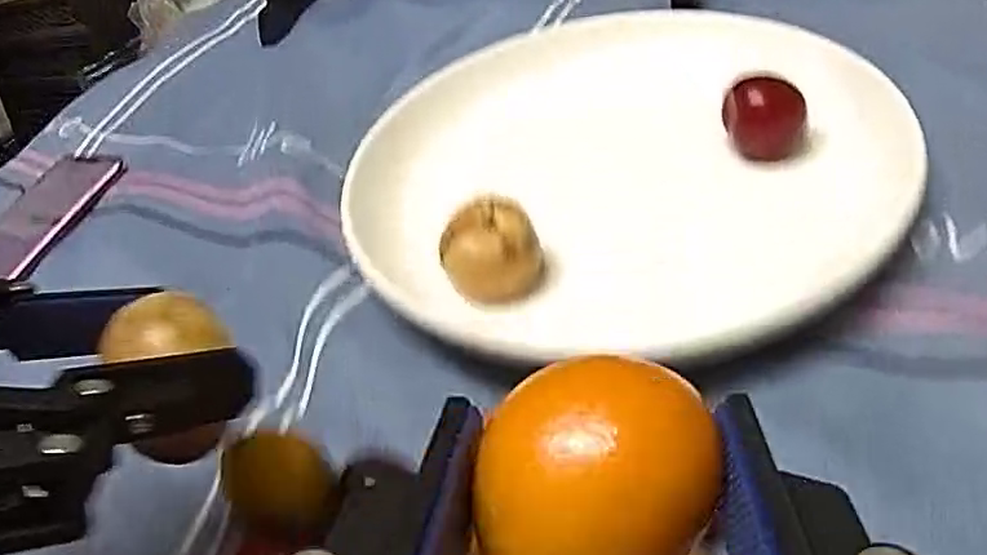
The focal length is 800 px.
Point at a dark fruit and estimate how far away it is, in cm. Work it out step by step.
Pixel: (762, 112)
Edges: (764, 75), (764, 161)
Span in pixels = 161 - 75 = 86 px
True span ~ 3.9 cm
Distance from the camera = focal length * true span / span in pixels = 800 * 3.9 / 86 = 36.3 cm
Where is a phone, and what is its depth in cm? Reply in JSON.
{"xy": [60, 199], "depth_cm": 42.8}
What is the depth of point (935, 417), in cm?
23.9
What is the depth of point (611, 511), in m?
0.095
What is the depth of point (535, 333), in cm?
29.4
